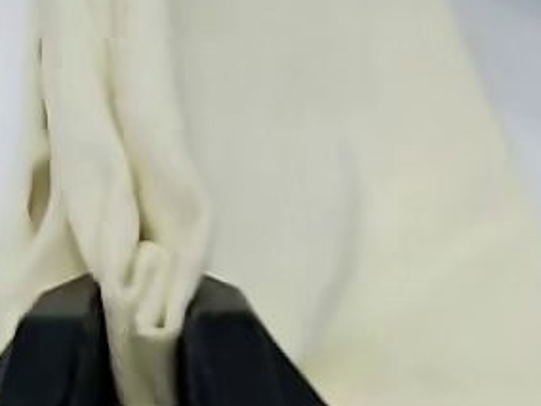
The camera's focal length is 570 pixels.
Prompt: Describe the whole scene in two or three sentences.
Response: Two dark gripper fingers at the bottom left pinch a gathered part of a cream-coloured cloth. The rest of the cloth spreads out smoothly to the right and fills most of the view. A pale, bluish-white background shows at the upper corners.

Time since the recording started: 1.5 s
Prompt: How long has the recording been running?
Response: The recording has been running for 1.5 seconds.

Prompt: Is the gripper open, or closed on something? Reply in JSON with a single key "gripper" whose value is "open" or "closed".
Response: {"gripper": "closed"}

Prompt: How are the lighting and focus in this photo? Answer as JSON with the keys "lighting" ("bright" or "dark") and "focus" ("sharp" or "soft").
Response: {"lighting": "bright", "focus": "soft"}

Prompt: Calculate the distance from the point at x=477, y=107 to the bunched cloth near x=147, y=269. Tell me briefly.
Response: Somewhere around 184 millimetres.

